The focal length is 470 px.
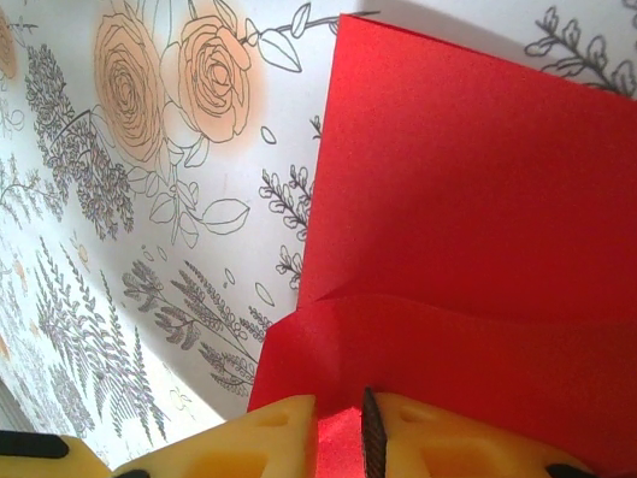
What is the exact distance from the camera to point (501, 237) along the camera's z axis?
63mm

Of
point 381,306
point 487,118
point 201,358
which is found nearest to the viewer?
point 487,118

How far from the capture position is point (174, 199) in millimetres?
128

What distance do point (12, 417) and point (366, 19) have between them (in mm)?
614

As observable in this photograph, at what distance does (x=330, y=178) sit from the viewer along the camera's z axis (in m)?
0.083

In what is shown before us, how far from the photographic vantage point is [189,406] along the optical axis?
0.161m

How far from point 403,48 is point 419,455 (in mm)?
58

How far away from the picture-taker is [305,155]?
87 mm

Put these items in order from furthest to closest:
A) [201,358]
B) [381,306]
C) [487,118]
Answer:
[201,358]
[381,306]
[487,118]

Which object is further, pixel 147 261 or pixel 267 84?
pixel 147 261

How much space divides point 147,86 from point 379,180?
77mm

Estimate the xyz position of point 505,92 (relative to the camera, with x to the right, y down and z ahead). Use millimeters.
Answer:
(23, -18, 57)

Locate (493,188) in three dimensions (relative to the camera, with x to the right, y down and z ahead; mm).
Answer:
(23, -7, 62)

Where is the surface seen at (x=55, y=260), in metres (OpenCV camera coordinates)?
(-0.124, 0.010, 0.227)

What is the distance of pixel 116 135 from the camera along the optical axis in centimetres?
14.2

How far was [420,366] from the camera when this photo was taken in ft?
0.257

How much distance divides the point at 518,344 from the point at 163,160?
9.9 centimetres

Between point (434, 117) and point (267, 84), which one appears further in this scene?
point (267, 84)

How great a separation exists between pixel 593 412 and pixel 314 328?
0.050 meters

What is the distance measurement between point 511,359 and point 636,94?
3.8 cm

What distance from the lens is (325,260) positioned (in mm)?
89

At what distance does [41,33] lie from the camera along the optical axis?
162 millimetres

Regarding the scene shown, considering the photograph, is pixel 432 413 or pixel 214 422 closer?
pixel 432 413
